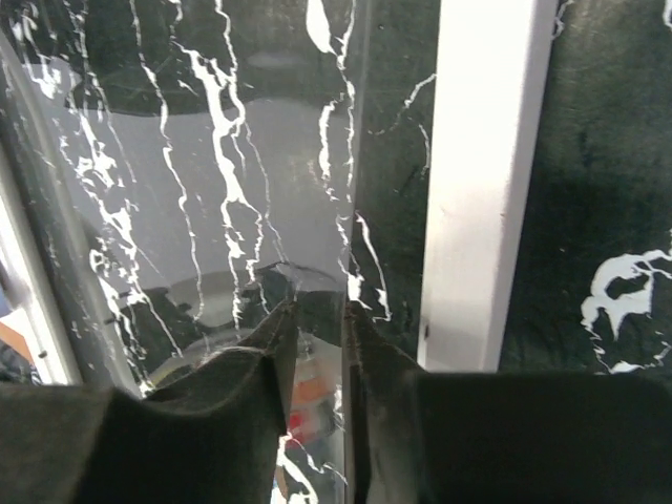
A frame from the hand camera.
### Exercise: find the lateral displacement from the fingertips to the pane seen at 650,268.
Just about 92mm to the right.

